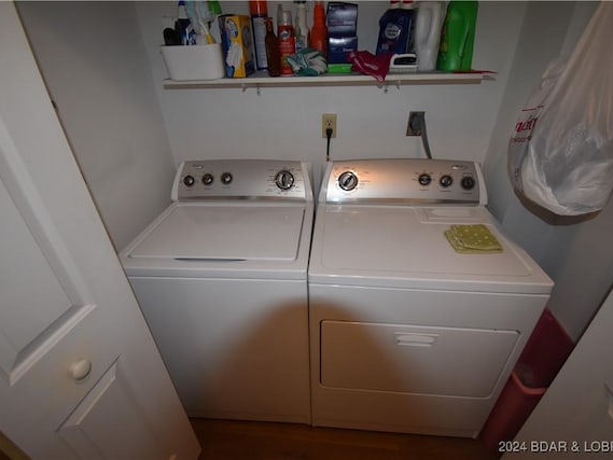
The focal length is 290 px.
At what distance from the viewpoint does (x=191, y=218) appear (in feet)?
4.11

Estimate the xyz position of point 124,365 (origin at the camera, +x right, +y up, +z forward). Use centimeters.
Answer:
(-50, -37, 81)

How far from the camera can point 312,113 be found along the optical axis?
1.44 m

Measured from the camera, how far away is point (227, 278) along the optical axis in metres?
0.96

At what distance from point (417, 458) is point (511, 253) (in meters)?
1.03

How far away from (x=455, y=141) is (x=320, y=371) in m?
1.24

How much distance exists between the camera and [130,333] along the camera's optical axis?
0.82 m

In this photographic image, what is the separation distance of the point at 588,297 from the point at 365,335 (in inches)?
34.8

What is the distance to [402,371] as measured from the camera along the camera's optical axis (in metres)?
1.11

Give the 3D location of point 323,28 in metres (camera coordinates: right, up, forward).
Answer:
(0.07, 0.79, 1.15)

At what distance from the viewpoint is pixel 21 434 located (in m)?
0.57

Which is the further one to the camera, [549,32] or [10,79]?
[549,32]

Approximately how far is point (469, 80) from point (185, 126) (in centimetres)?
135

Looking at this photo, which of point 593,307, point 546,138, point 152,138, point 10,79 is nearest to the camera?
point 10,79

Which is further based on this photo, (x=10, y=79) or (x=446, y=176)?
(x=446, y=176)

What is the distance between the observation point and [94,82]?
3.42 feet

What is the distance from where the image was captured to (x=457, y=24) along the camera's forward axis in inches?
43.0

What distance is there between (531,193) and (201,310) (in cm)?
117

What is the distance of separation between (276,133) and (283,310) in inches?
35.9

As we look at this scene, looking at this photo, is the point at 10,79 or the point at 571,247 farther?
the point at 571,247

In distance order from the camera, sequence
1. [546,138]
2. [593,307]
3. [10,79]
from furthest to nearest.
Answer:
1. [593,307]
2. [546,138]
3. [10,79]

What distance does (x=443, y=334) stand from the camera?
3.27 feet

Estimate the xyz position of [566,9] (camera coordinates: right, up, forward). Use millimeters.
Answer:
(837, 712, 945)
